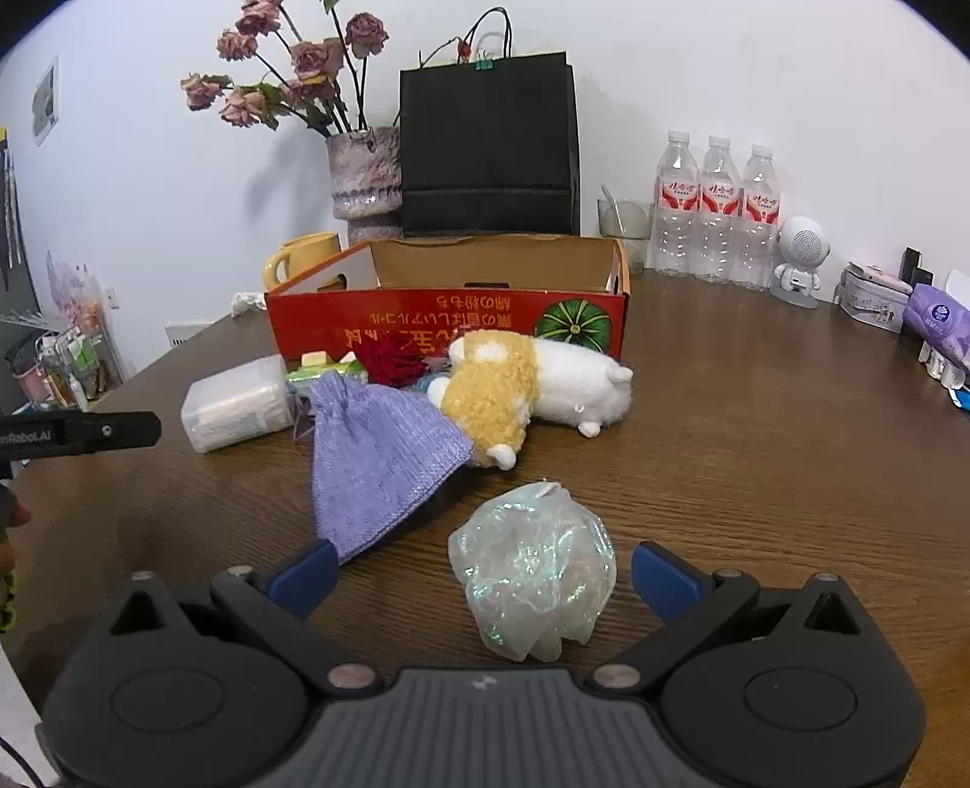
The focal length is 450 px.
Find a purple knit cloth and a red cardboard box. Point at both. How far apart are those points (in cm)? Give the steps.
Purple knit cloth: pixel (385, 447), depth ≈ 24.3 cm
Red cardboard box: pixel (553, 267), depth ≈ 52.2 cm
Gap in the image plane ≈ 25.4 cm
Depth gap = 52.2 − 24.3 = 27.9 cm
Straight-line distance = √(gap in the image plane² + depth gap²) = √(25.4² + 27.9²) = 37.7 cm
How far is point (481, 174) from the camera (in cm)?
55.3
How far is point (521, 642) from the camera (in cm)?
14.0
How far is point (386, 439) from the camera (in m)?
0.245
